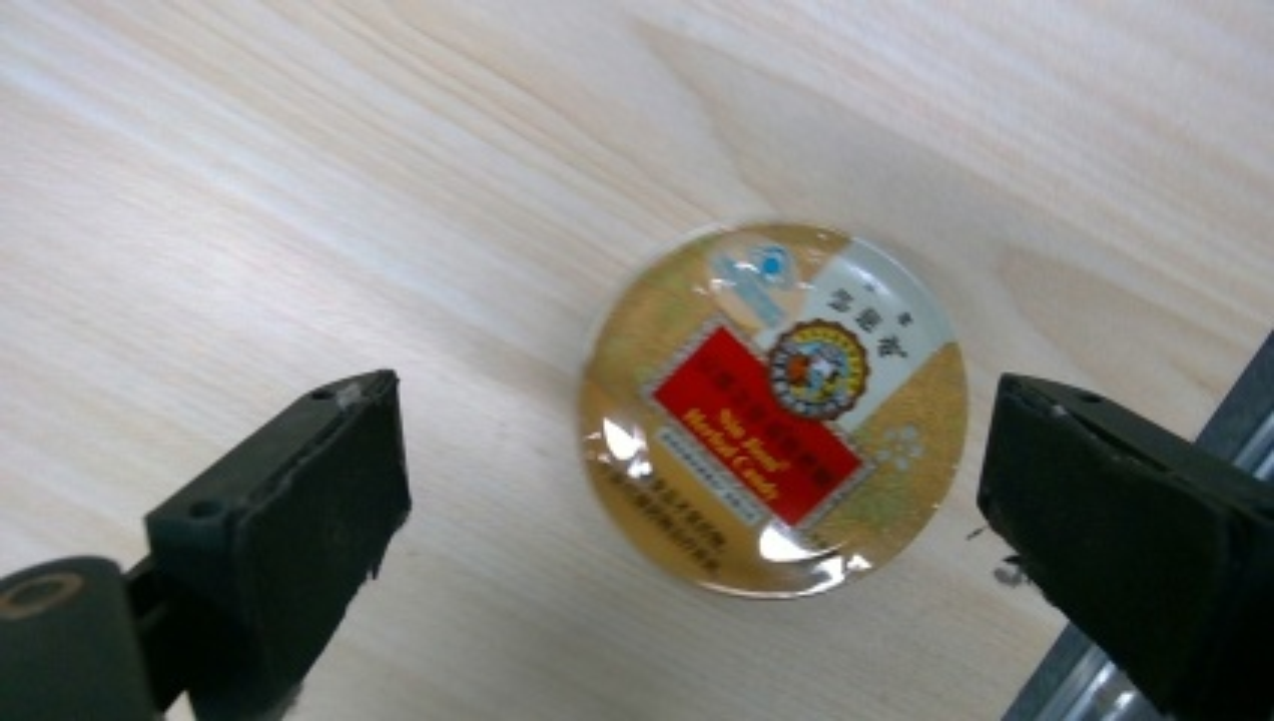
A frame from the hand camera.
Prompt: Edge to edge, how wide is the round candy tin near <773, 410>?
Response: That'd be about 70 millimetres.

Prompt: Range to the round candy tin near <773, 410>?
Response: Depth: 119 millimetres.

